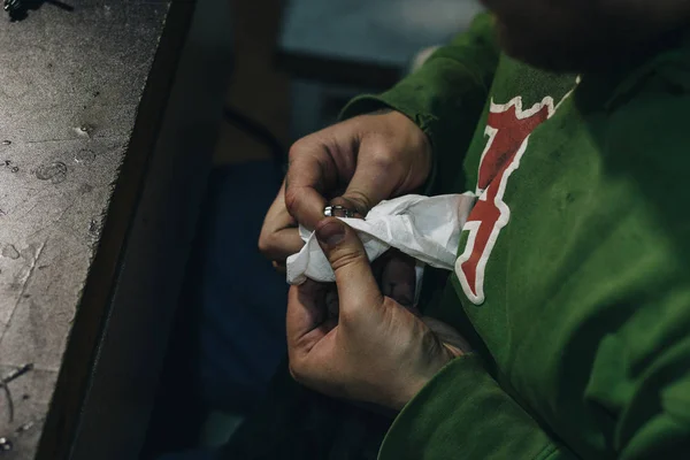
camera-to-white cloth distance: 68.1 centimetres
